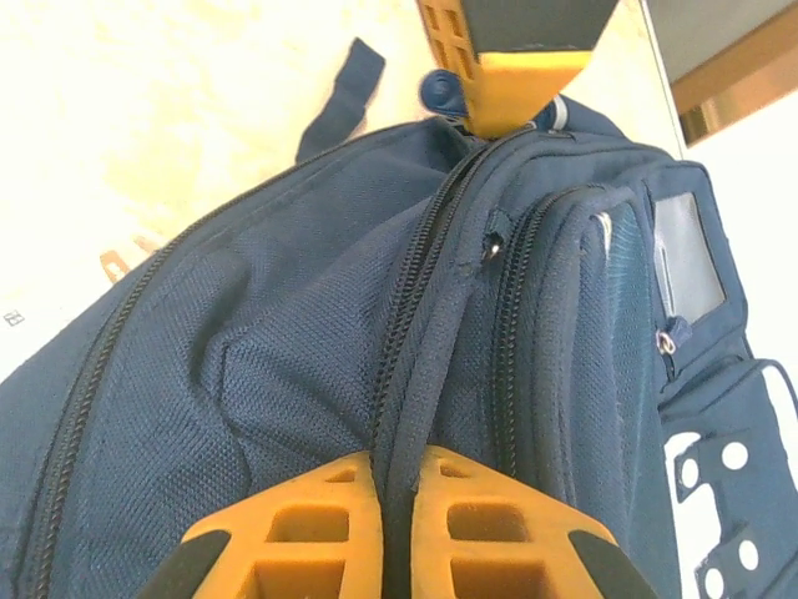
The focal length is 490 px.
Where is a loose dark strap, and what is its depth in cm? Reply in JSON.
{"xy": [343, 77], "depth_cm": 30.3}
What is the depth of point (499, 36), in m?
0.14
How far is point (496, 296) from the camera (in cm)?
11.8
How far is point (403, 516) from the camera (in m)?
0.07
